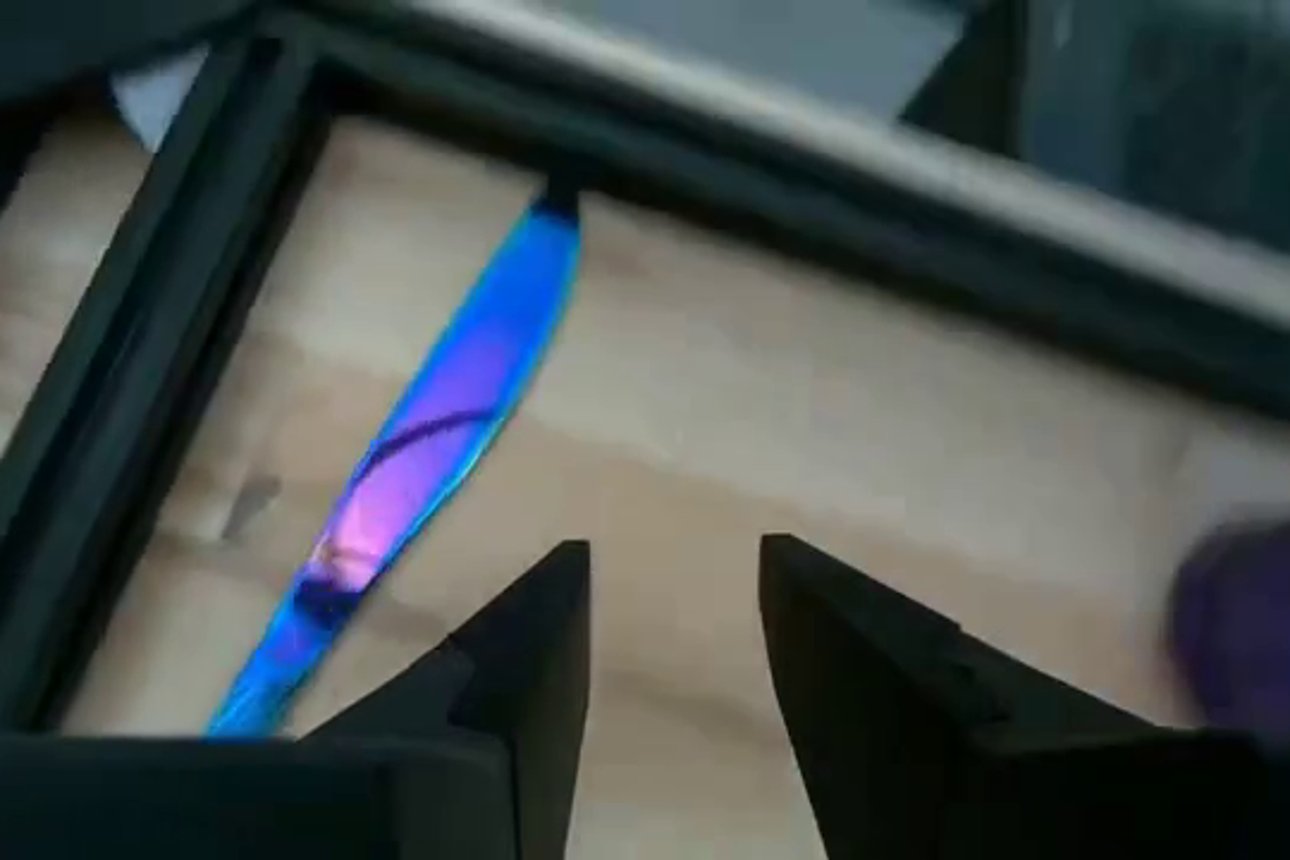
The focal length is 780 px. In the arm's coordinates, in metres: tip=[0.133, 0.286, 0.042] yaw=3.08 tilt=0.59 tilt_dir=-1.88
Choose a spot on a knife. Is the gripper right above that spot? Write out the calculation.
Knife: pixel (421, 455)
Going straight down, the gripper lands at: (616, 585)
Offset right in the picture ~ -0.041 m
Offset up in the picture ~ 0.026 m
Picture right, in the arm's axes = (cos(yaw), sin(yaw)) = (cos(3.08), sin(3.08)) = (-0.998, 0.062)
Picture up, in the arm's axes = (-sin(yaw), cos(yaw)) = (-0.062, -0.998)
Move = offset right * picture right + offset up * picture up = -0.041 * (-0.998, 0.062) + 0.026 * (-0.062, -0.998) = (0.039, -0.028) m
Goal = tip + move = (0.133, 0.286) + (0.039, -0.028) = (0.172, 0.258) m
Length of the move = sqrt(0.039**2 + (-0.028)**2) = 0.048 m
Lined up (within 0.02 m)? 0.048 >= 0.02, so no
